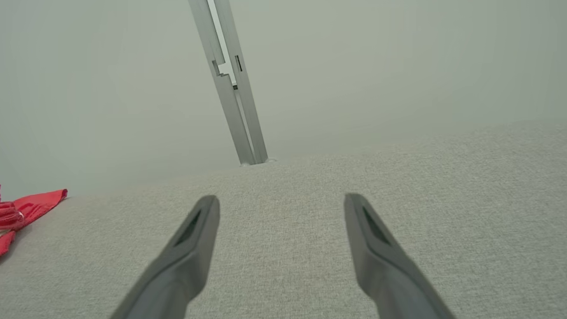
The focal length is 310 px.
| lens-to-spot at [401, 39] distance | 675 mm |
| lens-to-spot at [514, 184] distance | 314 mm |
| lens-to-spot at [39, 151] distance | 846 mm |
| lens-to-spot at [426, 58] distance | 687 mm |
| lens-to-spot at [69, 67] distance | 746 mm |
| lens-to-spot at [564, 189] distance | 296 mm |
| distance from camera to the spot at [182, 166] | 839 mm |
